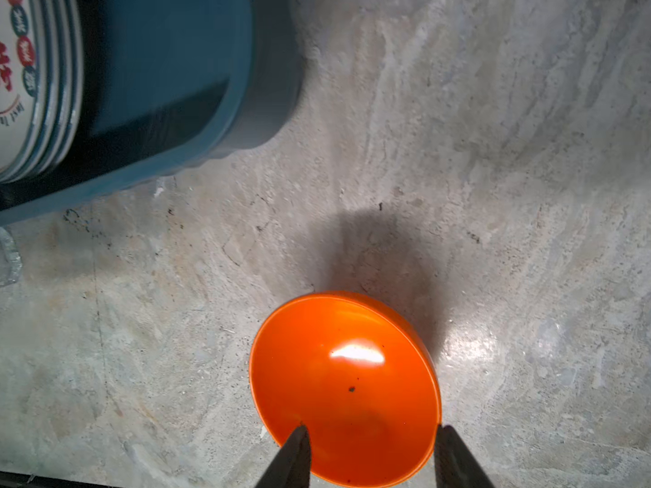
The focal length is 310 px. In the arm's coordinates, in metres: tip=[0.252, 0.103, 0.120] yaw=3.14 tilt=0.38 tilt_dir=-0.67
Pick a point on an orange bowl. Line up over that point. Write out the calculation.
Orange bowl: at (342, 373)
Where the gripper would land: (419, 307)
Gap right in the picture ~ -0.050 m
Gap up in the picture ~ -0.046 m
Picture right, in the arm's axes = (cos(yaw), sin(yaw)) = (cos(3.14), sin(3.14)) = (-1.000, 0.002)
Picture up, in the arm's axes = (-sin(yaw), cos(yaw)) = (-0.002, -1.000)
Move = gap right * picture right + gap up * picture up = -0.050 * (-1.000, 0.002) + (-0.046) * (-0.002, -1.000) = (0.050, 0.046) m
Target = tip + move = (0.252, 0.103) + (0.050, 0.046) = (0.302, 0.149) m
Length of the move = sqrt(0.050**2 + 0.046**2) = 0.068 m
Lined up to begin with (within 0.02 m)? 0.068 >= 0.02, so no
